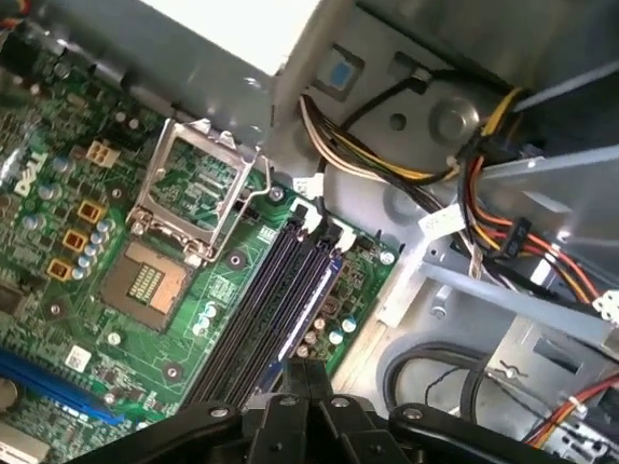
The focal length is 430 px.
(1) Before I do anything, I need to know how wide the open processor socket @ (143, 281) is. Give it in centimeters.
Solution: 4.2 cm or so.
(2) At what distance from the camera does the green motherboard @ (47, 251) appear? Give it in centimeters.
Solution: It's 23.7 cm away.
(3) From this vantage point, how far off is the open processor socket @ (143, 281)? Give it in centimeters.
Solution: I'd estimate 24.0 cm.
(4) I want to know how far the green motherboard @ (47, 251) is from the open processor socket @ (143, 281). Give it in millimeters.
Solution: 56 mm
